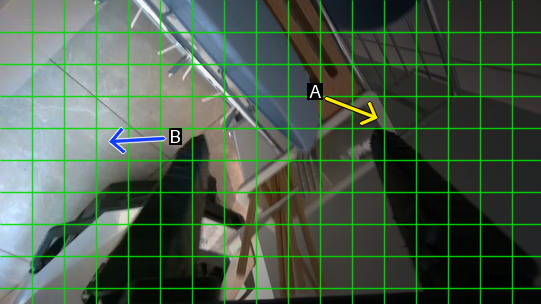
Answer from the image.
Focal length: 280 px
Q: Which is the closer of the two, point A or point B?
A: point A
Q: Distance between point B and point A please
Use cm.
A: 70.3 centimetres
